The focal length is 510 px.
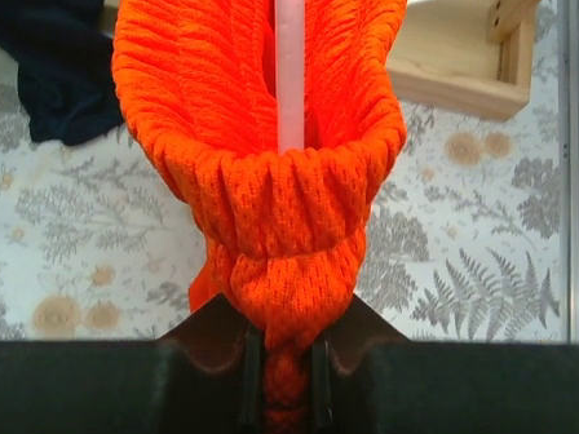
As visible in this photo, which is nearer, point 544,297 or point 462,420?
point 462,420

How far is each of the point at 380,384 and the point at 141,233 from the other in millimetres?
486

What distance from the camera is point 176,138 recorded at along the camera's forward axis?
9.4 centimetres

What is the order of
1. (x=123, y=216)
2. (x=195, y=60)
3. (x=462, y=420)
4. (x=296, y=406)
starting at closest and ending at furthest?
(x=462, y=420) < (x=296, y=406) < (x=195, y=60) < (x=123, y=216)

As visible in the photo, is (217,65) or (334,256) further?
(217,65)

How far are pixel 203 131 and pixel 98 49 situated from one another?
391mm

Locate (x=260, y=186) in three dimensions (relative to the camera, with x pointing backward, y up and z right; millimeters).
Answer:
(-85, 5, -5)

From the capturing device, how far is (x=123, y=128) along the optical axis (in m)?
0.517

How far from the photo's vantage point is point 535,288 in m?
0.520

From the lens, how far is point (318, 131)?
0.422ft

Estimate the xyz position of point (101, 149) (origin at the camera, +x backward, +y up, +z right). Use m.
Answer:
(-0.510, 0.069, -0.190)

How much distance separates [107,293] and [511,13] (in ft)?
1.650

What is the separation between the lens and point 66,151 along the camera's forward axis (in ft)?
1.659

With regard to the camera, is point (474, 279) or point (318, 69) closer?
point (318, 69)

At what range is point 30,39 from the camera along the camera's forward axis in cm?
40.5

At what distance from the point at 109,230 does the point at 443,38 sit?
1.384ft

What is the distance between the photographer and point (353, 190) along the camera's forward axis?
88 millimetres

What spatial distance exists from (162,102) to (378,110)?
46 mm

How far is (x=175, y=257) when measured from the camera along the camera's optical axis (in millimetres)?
493

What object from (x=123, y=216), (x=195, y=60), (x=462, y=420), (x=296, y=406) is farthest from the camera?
(x=123, y=216)

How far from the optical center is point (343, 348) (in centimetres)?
7.6

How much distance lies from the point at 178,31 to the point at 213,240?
2.19 inches

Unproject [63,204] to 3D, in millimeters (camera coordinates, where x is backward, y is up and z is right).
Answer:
(-494, 12, -220)
